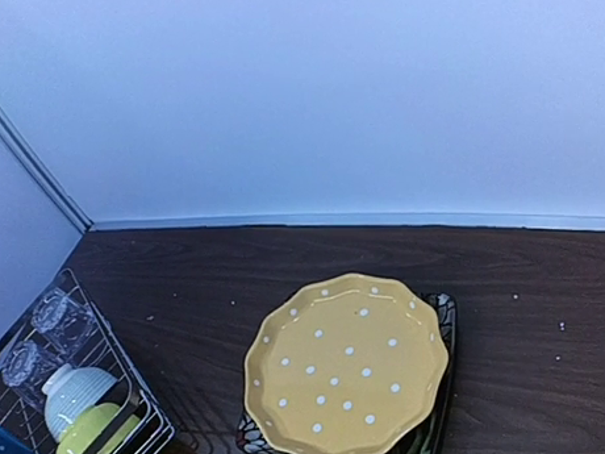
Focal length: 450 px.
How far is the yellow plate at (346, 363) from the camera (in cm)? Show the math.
True span ≈ 19.3 cm
Opposite edges: (265, 436), (423, 301)
Span in the image = √((423 - 265)² + (436 - 301)²) = 208 px
Distance from the camera = focal length × true span / span in the image = 450 × 19.3 / 208 = 41.8 cm
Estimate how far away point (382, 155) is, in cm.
51.8
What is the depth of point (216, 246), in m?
0.64
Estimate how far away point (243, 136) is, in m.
0.55
